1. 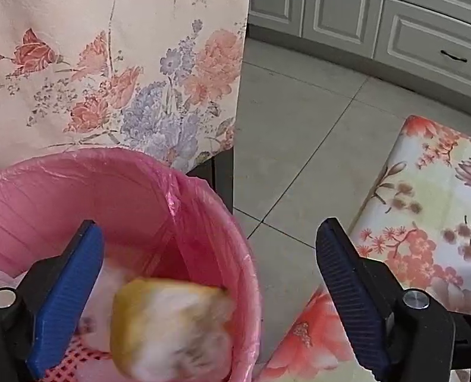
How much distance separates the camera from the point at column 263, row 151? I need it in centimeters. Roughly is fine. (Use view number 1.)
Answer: The depth is 127cm.
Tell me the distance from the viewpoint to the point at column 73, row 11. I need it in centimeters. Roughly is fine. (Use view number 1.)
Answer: 28cm.
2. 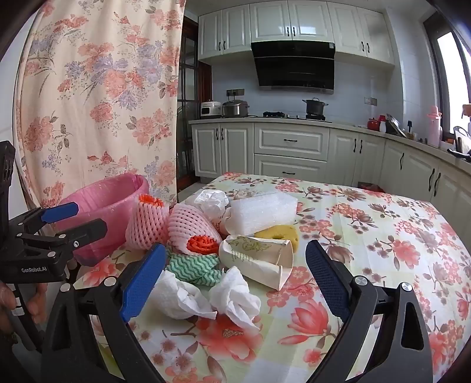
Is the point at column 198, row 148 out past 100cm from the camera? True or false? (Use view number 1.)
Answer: false
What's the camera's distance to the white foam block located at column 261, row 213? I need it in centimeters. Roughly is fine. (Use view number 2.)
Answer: The depth is 26cm.
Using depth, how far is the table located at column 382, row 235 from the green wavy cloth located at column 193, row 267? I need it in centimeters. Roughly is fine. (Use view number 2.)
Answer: I'd say 35cm.
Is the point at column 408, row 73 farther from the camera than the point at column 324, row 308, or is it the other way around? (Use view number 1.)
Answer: The point at column 408, row 73, I'd say.
